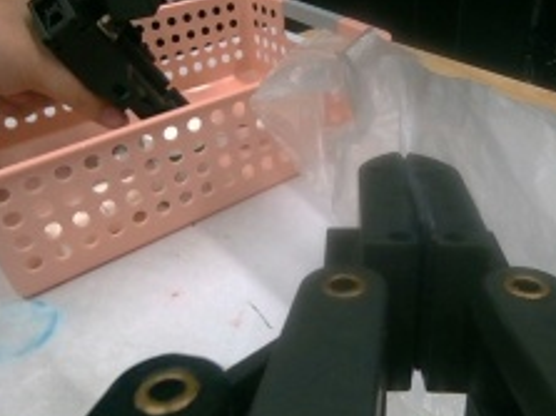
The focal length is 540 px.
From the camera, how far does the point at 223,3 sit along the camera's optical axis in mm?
512

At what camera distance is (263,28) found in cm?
51.4

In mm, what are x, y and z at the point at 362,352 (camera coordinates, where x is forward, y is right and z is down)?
(60, 10, 16)

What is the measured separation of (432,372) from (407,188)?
0.033 m

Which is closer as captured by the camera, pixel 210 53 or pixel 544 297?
pixel 544 297

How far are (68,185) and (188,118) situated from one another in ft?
0.234

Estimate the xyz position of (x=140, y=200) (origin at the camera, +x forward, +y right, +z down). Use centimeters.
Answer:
(32.7, -7.7, -0.5)

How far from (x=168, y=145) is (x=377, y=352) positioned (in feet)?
0.893

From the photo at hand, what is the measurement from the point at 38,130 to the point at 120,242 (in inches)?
7.72

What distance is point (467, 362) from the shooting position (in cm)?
7.9

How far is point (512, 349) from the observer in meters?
0.060

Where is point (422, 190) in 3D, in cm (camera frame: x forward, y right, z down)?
(9.5, 2.6, -0.3)

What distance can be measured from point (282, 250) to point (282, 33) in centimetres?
24.6

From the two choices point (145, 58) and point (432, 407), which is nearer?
point (432, 407)

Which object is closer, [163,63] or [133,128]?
[133,128]

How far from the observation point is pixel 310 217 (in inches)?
13.86

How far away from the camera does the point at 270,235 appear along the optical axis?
34.3 centimetres

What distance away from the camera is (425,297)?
0.081 metres

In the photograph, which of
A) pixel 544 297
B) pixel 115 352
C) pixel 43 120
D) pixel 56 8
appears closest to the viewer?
pixel 544 297

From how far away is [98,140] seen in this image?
29.4cm

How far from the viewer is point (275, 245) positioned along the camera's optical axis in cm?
33.3

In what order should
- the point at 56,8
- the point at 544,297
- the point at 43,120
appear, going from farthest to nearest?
the point at 43,120 > the point at 56,8 > the point at 544,297
